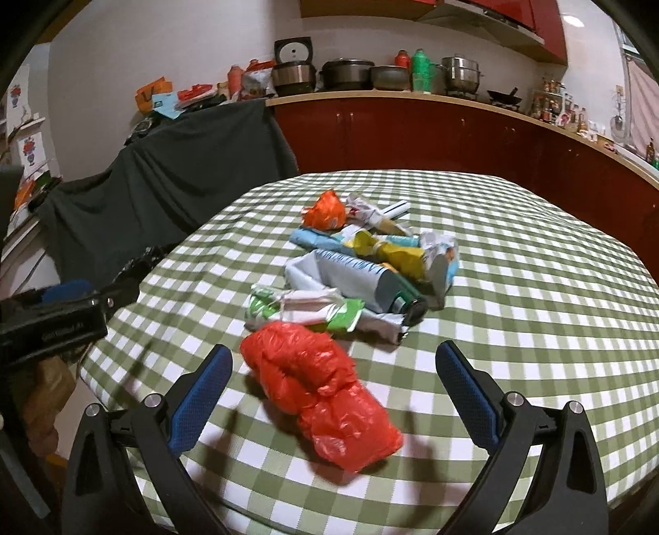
What's the distance from my viewpoint to the spot at pixel (x=394, y=212)? (Unit: millimeters)
Approx. 294 mm.
What's the distance from my viewpoint to the spot at pixel (x=144, y=197)? (Unit: millimeters)
Approx. 1159 mm.
What's the distance from my viewpoint to the spot at pixel (x=416, y=370)? (Unit: millimeters)
Approx. 148 mm.
What's the distance from my viewpoint to the spot at pixel (x=186, y=331)? (Unit: millimeters)
Approx. 182 mm.
What's the distance from my viewpoint to the spot at pixel (x=162, y=243)? (Unit: millimeters)
Approx. 1264 mm.
What's the distance from my viewpoint to the spot at pixel (x=454, y=380)? (Unit: millimeters)
Approx. 89 mm.
